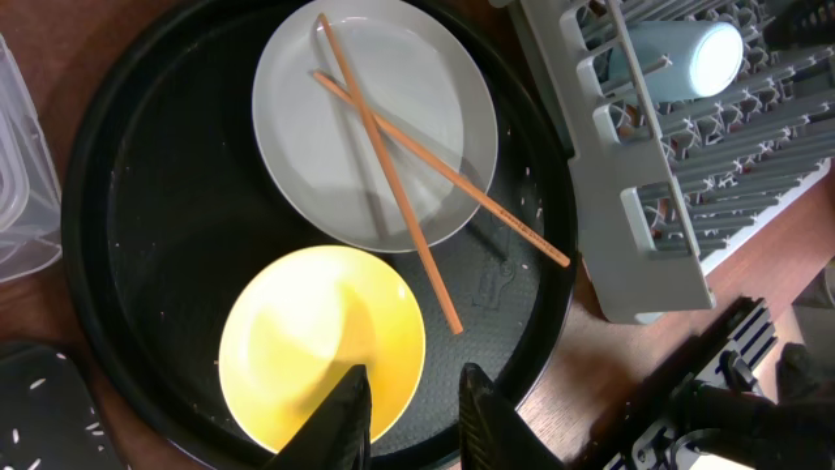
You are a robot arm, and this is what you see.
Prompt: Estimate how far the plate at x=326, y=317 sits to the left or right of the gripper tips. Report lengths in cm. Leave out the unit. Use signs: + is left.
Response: 6.2

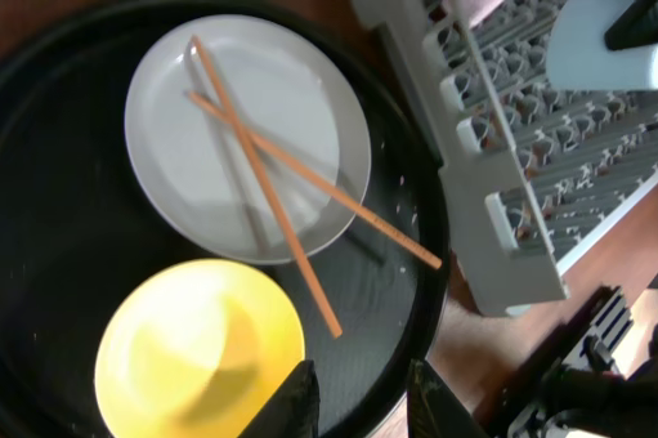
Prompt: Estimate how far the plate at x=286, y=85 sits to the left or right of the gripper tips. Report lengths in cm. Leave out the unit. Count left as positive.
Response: 6.7

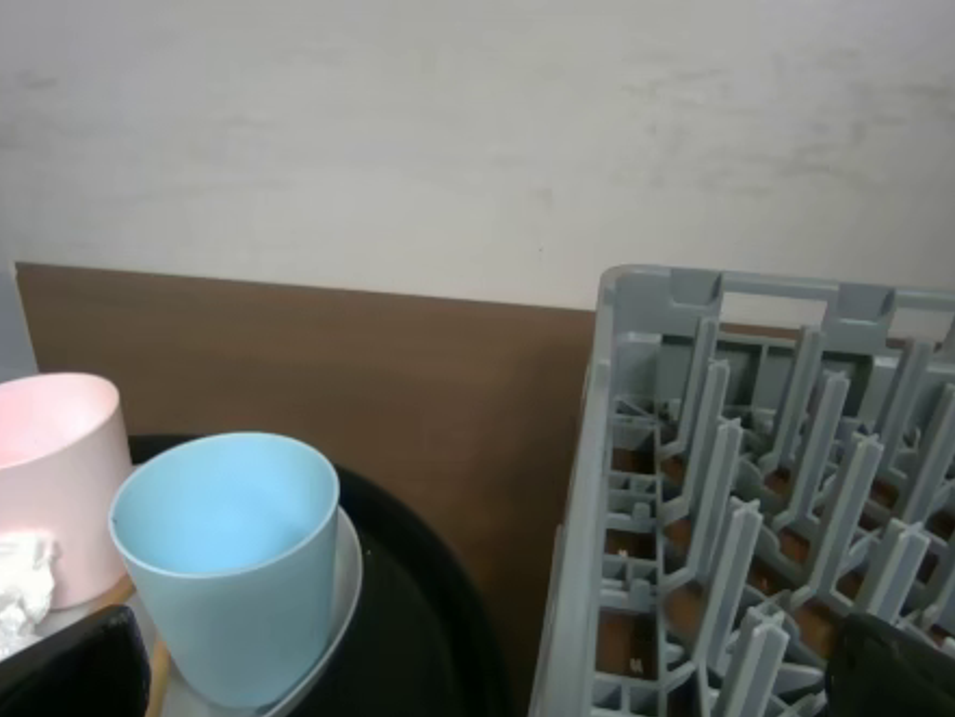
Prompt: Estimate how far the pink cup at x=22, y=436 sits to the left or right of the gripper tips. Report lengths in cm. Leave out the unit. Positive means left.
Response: 20.5

